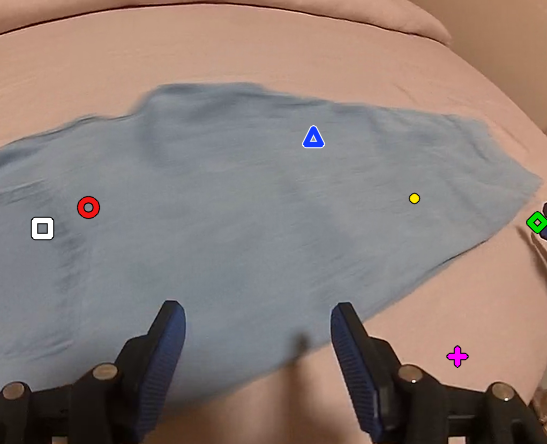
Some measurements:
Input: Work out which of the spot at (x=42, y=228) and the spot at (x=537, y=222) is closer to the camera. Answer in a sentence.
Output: Comparing the spot at (x=42, y=228) and the spot at (x=537, y=222), the smaller distance from the camera belongs to the spot at (x=42, y=228).
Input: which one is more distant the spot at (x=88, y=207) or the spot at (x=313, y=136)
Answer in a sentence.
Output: Given the spot at (x=88, y=207) and the spot at (x=313, y=136), the farther one from the lens is the spot at (x=313, y=136).
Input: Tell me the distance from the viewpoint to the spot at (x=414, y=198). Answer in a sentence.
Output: Along the camera's viewing axis, the spot at (x=414, y=198) is 0.225 metres out.
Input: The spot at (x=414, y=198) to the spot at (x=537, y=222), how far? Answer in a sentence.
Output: The actual distance between the spot at (x=414, y=198) and the spot at (x=537, y=222) is close to 0.198 metres.
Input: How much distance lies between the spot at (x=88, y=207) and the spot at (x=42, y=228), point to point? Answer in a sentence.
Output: Going straight from the spot at (x=88, y=207) to the spot at (x=42, y=228) covers 0.026 metres.
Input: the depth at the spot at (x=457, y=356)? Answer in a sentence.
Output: Looking through the camera, the spot at (x=457, y=356) is about 0.158 metres away.
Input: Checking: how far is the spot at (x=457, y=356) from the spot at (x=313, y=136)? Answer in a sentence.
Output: The spot at (x=313, y=136) lies at a distance from the spot at (x=457, y=356) of about 0.176 metres.
